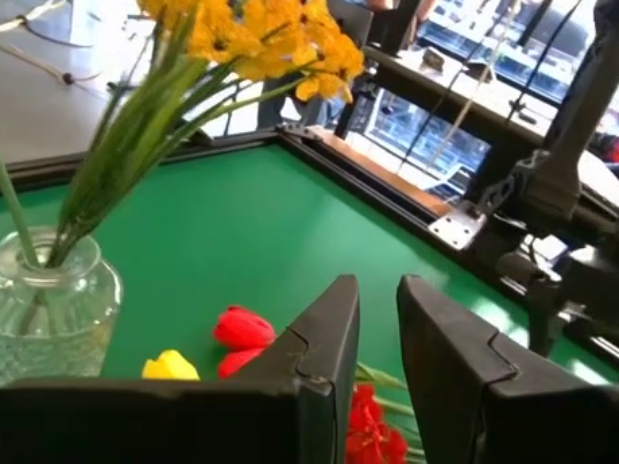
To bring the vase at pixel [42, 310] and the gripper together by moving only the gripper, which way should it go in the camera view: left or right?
Left
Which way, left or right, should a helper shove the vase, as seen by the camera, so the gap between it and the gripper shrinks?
Right
